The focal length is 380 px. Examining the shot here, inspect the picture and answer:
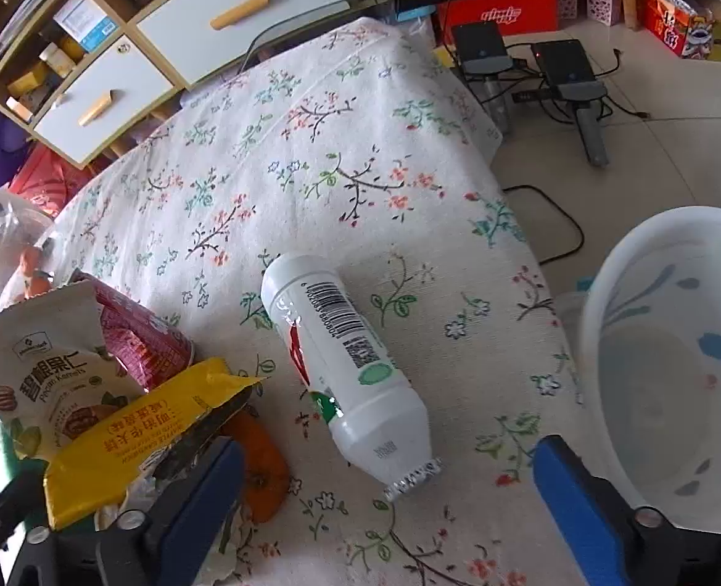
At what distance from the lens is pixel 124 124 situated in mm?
714

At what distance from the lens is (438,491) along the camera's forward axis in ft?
0.457

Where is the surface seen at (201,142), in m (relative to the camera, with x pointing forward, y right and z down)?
(0.304, -0.144, -0.139)

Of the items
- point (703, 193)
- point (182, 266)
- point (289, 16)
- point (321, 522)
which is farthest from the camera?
point (289, 16)

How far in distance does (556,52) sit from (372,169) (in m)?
0.490

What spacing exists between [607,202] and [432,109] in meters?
0.413

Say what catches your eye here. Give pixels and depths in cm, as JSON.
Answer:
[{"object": "white plastic bottle", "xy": [344, 369], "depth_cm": 13.7}, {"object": "white bin", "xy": [708, 358], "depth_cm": 23.3}]

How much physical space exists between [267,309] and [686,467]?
13.69 inches

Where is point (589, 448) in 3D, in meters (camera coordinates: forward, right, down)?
(0.125, 0.093, 0.062)

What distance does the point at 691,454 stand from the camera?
0.213 m

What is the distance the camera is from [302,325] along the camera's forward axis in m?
0.151

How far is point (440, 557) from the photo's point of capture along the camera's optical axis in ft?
0.416

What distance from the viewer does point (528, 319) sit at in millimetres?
155

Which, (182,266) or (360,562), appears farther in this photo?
(182,266)

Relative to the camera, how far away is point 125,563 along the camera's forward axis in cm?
5.0

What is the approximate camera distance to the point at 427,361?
0.536 feet

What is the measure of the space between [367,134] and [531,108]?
0.527 metres

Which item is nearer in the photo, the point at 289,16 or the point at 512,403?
the point at 512,403
